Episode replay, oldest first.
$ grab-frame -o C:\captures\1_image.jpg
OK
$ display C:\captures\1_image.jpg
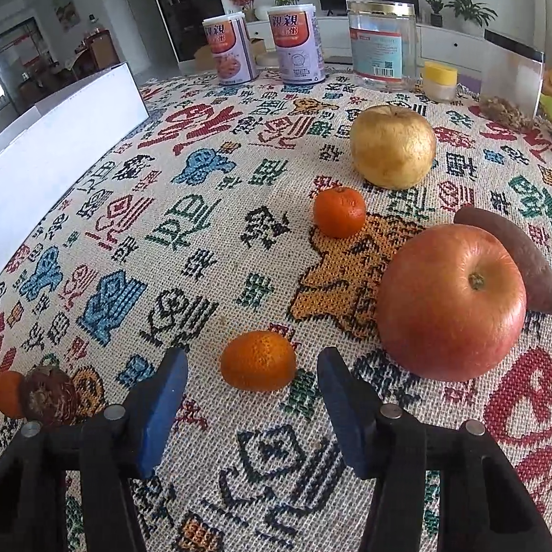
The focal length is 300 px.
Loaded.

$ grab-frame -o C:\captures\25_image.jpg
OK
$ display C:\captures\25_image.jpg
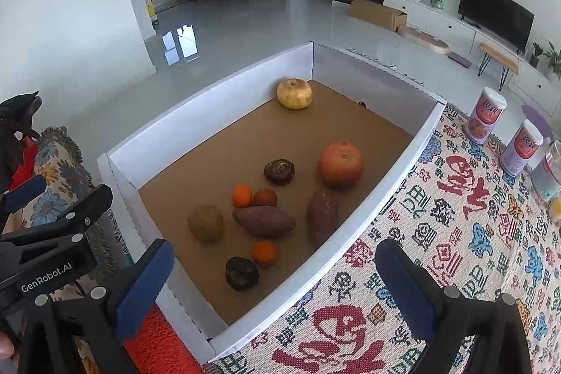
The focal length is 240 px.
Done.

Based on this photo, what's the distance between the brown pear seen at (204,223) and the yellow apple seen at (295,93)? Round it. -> I get 29 centimetres.
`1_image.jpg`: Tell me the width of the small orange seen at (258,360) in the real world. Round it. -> Approximately 3 centimetres.
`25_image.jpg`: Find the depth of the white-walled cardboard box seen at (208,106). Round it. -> 38 centimetres, roughly.
